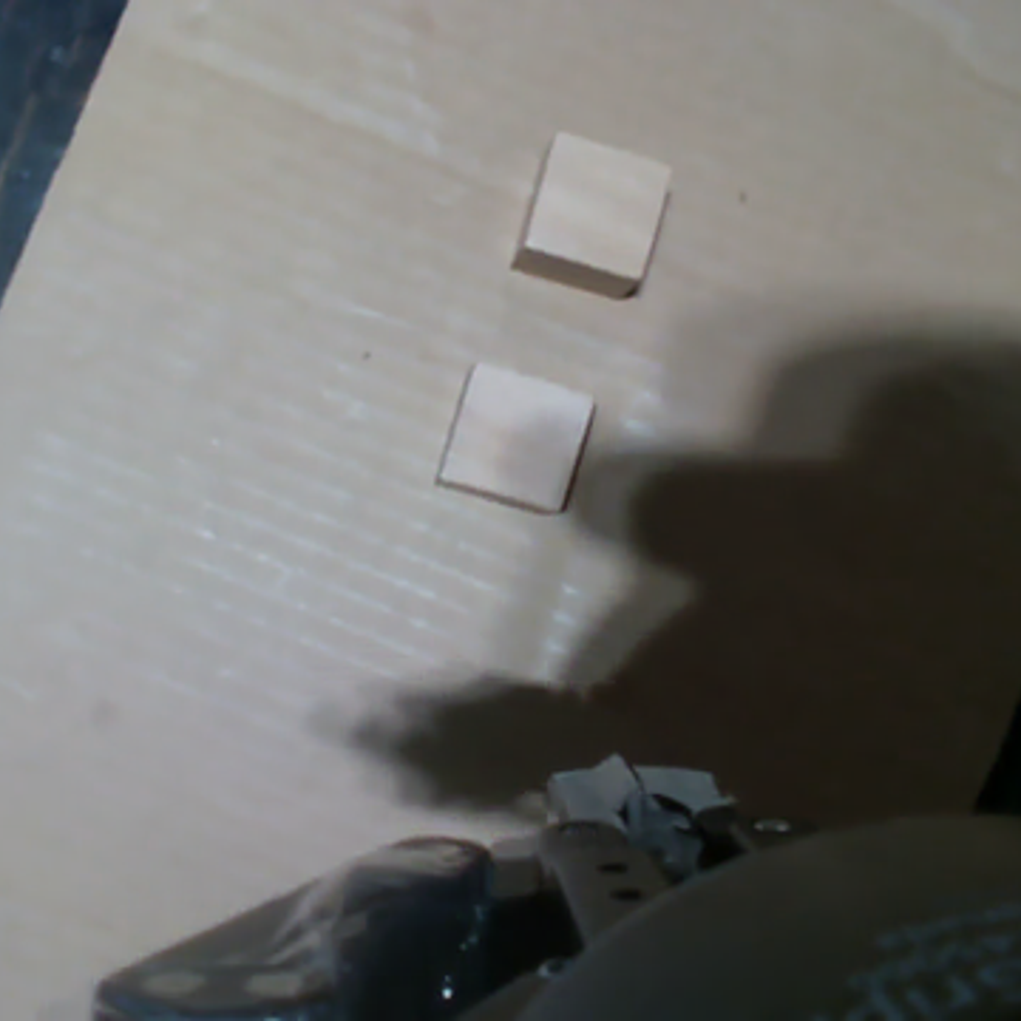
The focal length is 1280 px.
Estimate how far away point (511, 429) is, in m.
0.346
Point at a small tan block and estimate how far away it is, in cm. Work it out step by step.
Location: (599, 194)
Endpoints: (575, 284), (615, 147)
Size in pixels = √((615 - 575)² + (284 - 147)²) = 143 px
Actual size ≈ 3.5 cm
Depth = focal length × actual size / size in pixels = 1280 × 3.5 / 143 = 31.3 cm
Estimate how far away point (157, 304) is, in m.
0.347
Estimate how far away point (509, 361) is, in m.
0.349
